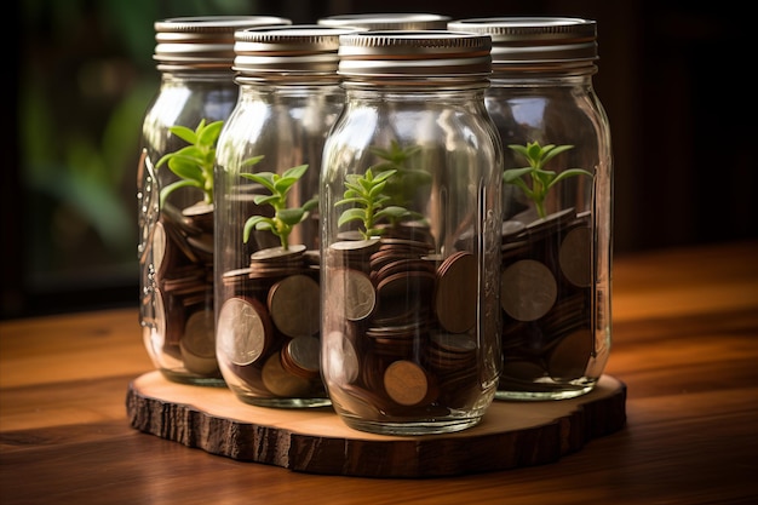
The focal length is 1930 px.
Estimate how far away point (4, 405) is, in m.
1.024
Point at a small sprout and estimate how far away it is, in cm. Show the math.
Location: (539, 172)
Edge pixels: (524, 194), (560, 145)
Apparent size = √((560 - 524)² + (194 - 145)²) = 61 px
True size ≈ 3.0 cm
Distance = focal length × true size / apparent size = 1930 × 3.0 / 61 = 94.9 cm
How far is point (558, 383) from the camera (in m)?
0.967
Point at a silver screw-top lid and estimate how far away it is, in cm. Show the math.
Location: (414, 56)
Edge pixels: (339, 56), (489, 55)
Apparent size = √((489 - 339)² + (56 - 55)²) = 150 px
True size ≈ 6.7 cm
Distance = focal length × true size / apparent size = 1930 × 6.7 / 150 = 86.2 cm
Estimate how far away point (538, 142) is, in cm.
96.6
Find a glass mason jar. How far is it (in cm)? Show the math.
Location: (411, 234)
Edge pixels: (411, 434), (414, 34)
Apparent size = √((414 - 411)² + (434 - 34)²) = 400 px
True size ≈ 18.3 cm
Distance = focal length × true size / apparent size = 1930 × 18.3 / 400 = 88.3 cm
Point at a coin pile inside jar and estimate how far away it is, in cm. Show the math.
Location: (400, 326)
Edge pixels: (390, 229), (409, 418)
Apparent size = √((409 - 390)² + (418 - 229)²) = 190 px
True size ≈ 8.7 cm
Distance = focal length × true size / apparent size = 1930 × 8.7 / 190 = 88.4 cm
